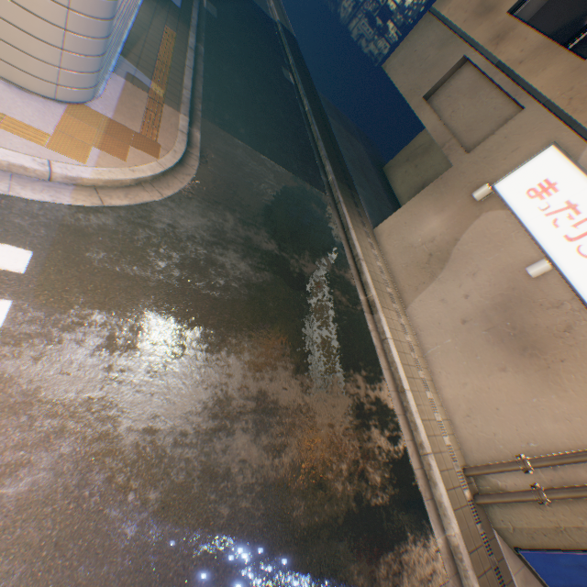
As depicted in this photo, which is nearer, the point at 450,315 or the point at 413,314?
the point at 450,315

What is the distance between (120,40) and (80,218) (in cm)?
522

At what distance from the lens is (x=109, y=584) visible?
2.69 metres

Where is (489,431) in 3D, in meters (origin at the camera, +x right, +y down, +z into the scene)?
(4.67, 3.29, 7.00)

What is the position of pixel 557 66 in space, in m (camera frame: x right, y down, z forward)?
(7.02, -6.04, 7.81)

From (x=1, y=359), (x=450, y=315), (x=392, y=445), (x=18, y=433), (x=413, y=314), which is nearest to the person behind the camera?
(x=18, y=433)

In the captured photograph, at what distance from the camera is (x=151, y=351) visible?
3.99 m

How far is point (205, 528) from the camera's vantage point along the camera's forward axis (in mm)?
3367

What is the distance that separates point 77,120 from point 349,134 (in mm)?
15781

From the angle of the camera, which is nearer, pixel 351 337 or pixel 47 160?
pixel 47 160

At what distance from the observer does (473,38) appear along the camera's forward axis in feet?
32.9

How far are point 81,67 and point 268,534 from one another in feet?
24.1

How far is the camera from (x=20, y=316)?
10.7ft

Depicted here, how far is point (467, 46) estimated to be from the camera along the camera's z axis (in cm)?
1016

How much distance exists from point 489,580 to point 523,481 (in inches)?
78.4

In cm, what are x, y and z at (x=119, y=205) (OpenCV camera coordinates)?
(-286, -144, 484)

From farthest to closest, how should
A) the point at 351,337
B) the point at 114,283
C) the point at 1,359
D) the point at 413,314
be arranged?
the point at 413,314
the point at 351,337
the point at 114,283
the point at 1,359

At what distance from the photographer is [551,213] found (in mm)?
6910

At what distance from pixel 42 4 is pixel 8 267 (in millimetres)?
3482

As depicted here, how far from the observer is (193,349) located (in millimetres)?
4391

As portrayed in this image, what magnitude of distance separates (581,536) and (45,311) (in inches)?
385

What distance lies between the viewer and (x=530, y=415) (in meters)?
6.49
